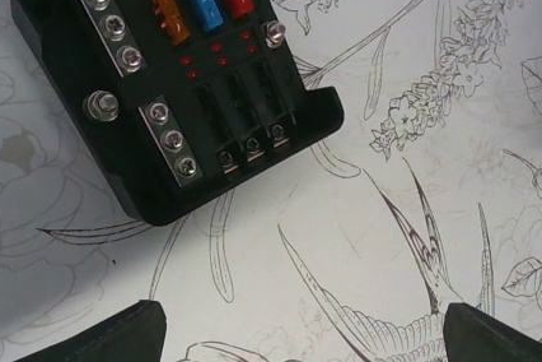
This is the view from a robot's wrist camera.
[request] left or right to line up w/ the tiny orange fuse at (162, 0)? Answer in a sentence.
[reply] The tiny orange fuse at (162, 0) is positioned to the gripper's left.
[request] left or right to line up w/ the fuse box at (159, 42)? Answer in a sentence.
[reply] The fuse box at (159, 42) is positioned to the gripper's left.
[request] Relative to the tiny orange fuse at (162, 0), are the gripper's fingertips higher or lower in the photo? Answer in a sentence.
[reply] In the photo, the gripper's fingertips appear lower than the tiny orange fuse at (162, 0).
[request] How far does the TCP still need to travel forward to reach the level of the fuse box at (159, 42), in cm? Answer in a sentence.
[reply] To be level with the fuse box at (159, 42), the gripper must still advance 7.8 centimetres.
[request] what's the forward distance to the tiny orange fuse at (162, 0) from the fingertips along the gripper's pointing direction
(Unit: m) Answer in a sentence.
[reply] Along the gripper's pointing direction, the tiny orange fuse at (162, 0) lies ahead of the fingertips by 0.080 metres.
